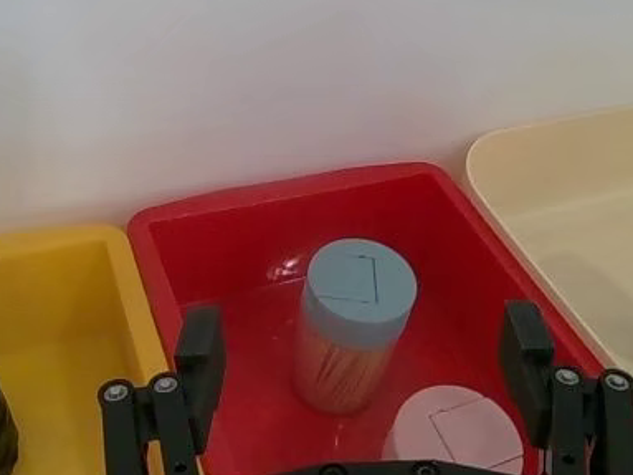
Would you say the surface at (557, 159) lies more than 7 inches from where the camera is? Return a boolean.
True
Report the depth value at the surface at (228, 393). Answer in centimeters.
33.6
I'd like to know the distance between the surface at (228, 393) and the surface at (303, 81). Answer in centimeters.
16.2
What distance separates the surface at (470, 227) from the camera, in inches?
13.7
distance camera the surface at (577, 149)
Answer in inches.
17.3
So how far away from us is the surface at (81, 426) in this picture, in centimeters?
31.2
